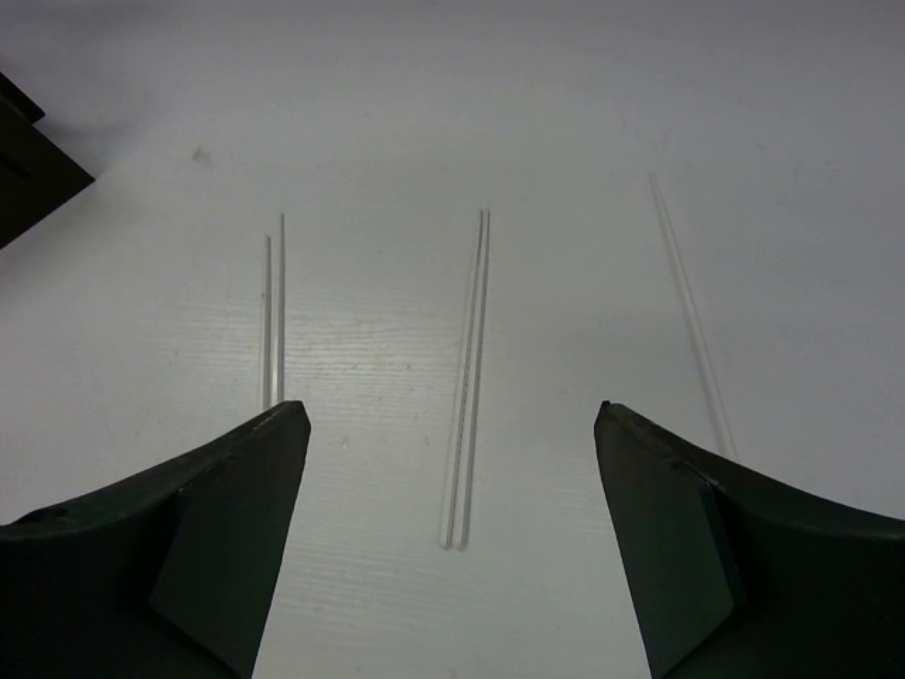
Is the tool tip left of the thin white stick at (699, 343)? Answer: yes
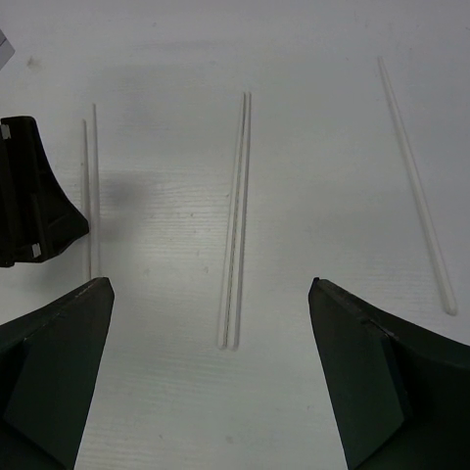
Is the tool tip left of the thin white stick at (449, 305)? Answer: yes
